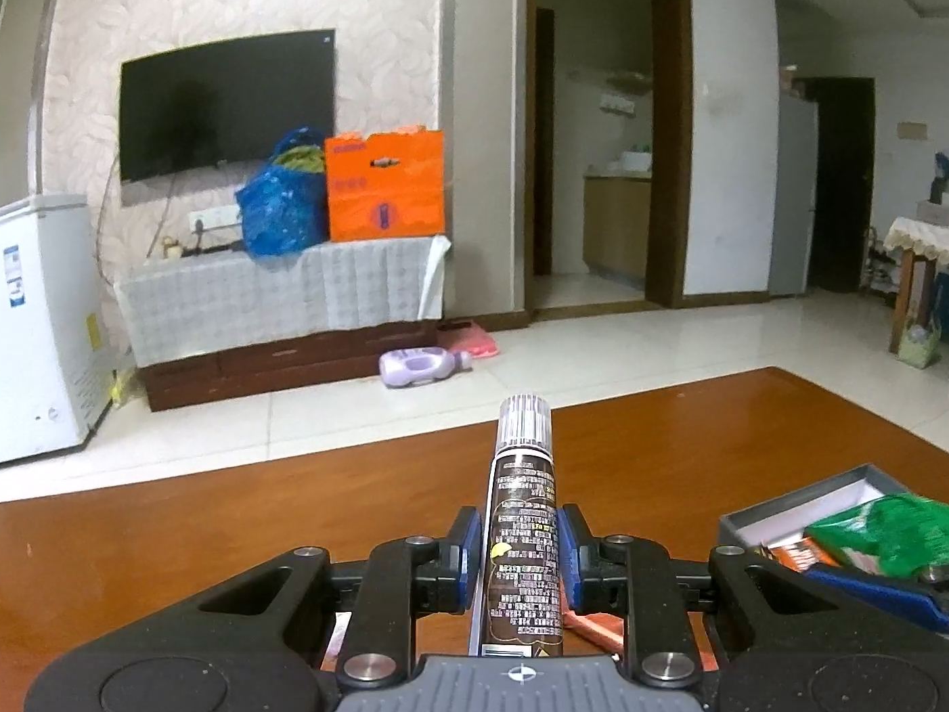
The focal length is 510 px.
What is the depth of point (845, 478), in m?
0.350
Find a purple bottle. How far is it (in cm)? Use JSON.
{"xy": [407, 367], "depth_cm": 176.3}
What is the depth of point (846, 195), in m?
3.562
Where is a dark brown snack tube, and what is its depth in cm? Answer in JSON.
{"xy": [523, 578], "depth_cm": 11.7}
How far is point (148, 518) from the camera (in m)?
0.343
